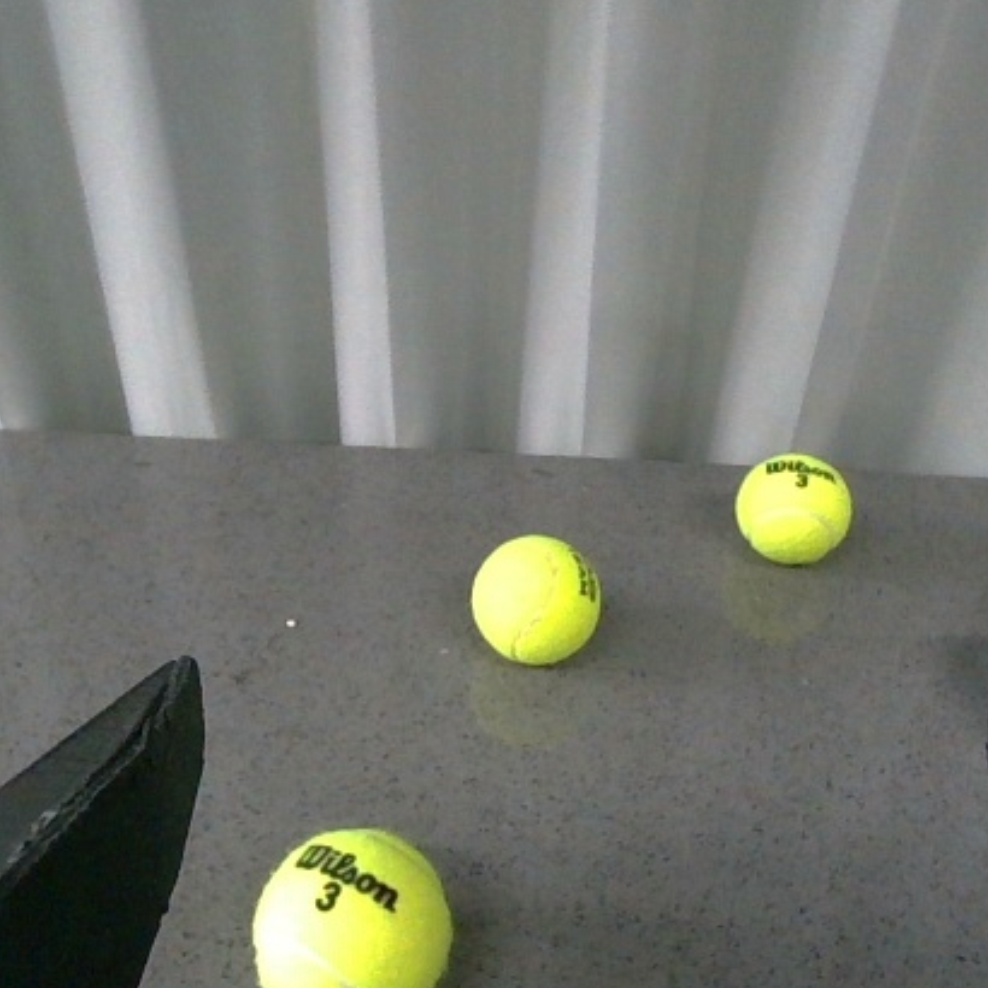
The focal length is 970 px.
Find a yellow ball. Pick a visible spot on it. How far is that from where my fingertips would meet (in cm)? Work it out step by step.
Where the fingertips would meet: at (584, 701), depth ≈ 10.2 cm
Yellow ball: at (353, 924), depth ≈ 31.2 cm
Forward = object depth - fingertip depth = 31.2 - 10.2 = 21.0 cm
Right of the fingertips ≈ -5.7 cm
Down from the fingertips ≈ 11.7 cm
Total distance = √(forward² + right² + down²) = √(21.0² + (-5.7)² + 11.7²) = 24.7 cm
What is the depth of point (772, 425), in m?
0.697
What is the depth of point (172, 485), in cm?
64.4
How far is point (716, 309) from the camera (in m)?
0.669
